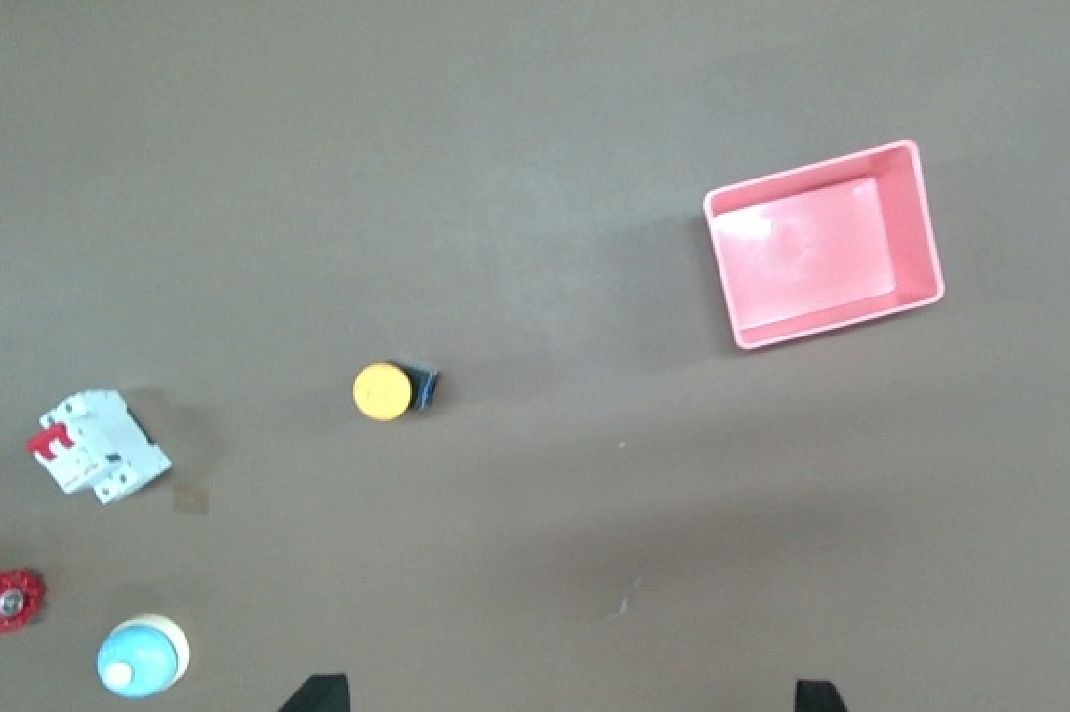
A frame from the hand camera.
The width across the yellow button works out to 4.0 cm.
Seen from the camera, the yellow button lies at a depth of 49.1 cm.
